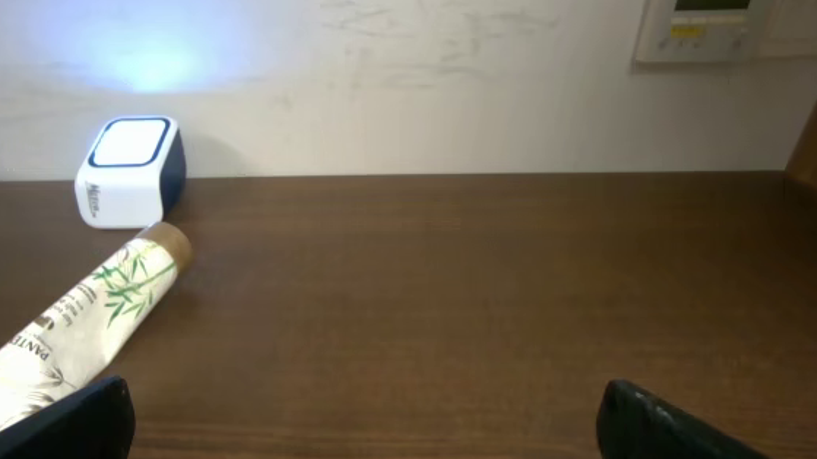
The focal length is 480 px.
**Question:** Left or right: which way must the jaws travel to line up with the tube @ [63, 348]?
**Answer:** Left.

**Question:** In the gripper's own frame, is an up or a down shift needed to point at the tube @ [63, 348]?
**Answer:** Down.

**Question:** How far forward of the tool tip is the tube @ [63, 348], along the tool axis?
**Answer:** 166 mm.

